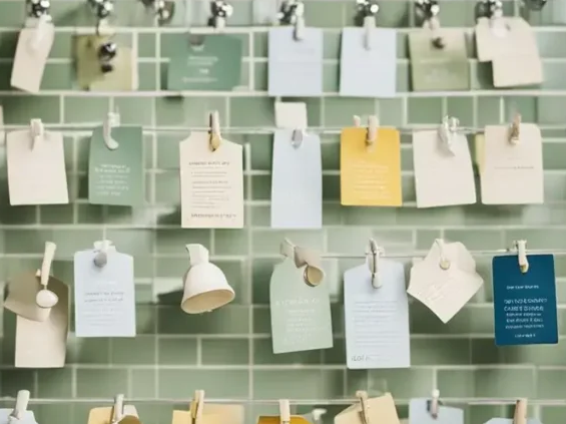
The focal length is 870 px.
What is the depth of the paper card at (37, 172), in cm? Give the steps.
Edge pixels: (28, 130), (28, 205)
Actual span: about 14.4 cm
Span in the image = 205 - 130 = 75 px
Distance = focal length * actual span / span in the image = 870 * 14.4 / 75 = 167.0 cm
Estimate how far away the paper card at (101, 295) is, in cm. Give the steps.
Edge pixels: (103, 241), (105, 337)
Actual span: about 18.1 cm
Span in the image = sqrt((105 - 103)^2 + (337 - 241)^2) = 96 px
Distance = focal length * actual span / span in the image = 870 * 18.1 / 96 = 164.0 cm
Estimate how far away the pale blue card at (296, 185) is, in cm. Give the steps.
Edge pixels: (296, 131), (296, 229)
Actual span: about 18.8 cm
Span in the image = 229 - 131 = 98 px
Distance = focal length * actual span / span in the image = 870 * 18.8 / 98 = 166.9 cm
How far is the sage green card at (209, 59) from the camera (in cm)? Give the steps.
Edge pixels: (168, 64), (241, 64)
Actual span: about 14.3 cm
Span in the image = 241 - 168 = 73 px
Distance = focal length * actual span / span in the image = 870 * 14.3 / 73 = 170.4 cm
